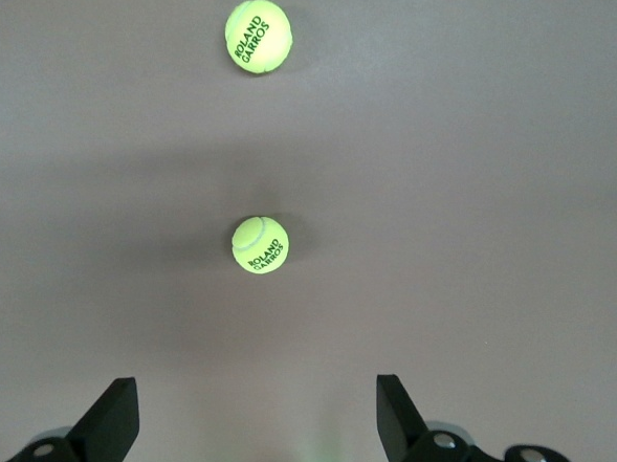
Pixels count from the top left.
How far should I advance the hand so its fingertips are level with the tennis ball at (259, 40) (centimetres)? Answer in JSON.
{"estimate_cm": 25.1}
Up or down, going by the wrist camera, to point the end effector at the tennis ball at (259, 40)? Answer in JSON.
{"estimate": "up"}
